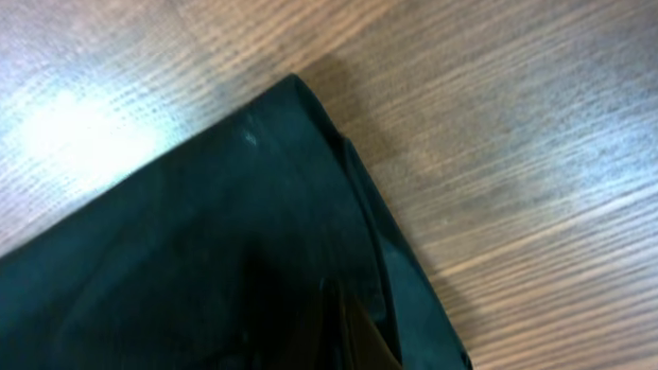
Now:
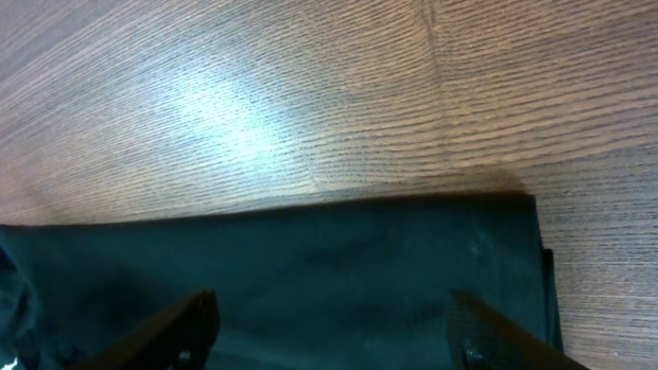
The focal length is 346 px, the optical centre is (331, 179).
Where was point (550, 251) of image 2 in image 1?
[352, 150]
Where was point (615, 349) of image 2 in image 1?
[443, 218]
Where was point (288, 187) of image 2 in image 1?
[80, 186]
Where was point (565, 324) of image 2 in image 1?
[398, 214]
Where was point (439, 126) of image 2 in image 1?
[198, 58]
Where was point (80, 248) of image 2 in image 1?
out of view
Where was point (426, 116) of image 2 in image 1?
[179, 51]
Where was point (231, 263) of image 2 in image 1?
[63, 295]
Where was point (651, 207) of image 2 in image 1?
[418, 72]
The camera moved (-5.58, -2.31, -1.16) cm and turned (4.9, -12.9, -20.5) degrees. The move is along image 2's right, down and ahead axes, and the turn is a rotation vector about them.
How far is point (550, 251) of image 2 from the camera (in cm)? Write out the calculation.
Match in image 1: (352, 150)
Lens distortion: small
Corrected for the turn = (352, 150) rotated by (-4.9, 12.9, 20.5) degrees = (435, 202)
Shift in x = 435 - 550 = -115 px
Pixels from centre = 435 - 331 = 104 px
Depth = (focal length * move right - pixels from centre * move ahead) / shift = (346 * (-5.58) - 104 * (-1.16)) / (-115) = (-1930.68 - (-120.64)) / (-115) = -1810.04 / (-115) = 15.7 cm
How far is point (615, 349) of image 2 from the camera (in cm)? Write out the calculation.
Match in image 1: (443, 218)
Lens distortion: small
Corrected for the turn = (443, 218) rotated by (-4.9, 12.9, 20.5) degrees = (509, 310)
Shift in x = 509 - 615 = -106 px
Pixels from centre = 509 - 331 = 178 px
Depth = (focal length * move right - pixels from centre * move ahead) / shift = (346 * (-5.58) - 178 * (-1.16)) / (-106) = (-1930.68 - (-206.48)) / (-106) = -1724.2 / (-106) = 16.3 cm
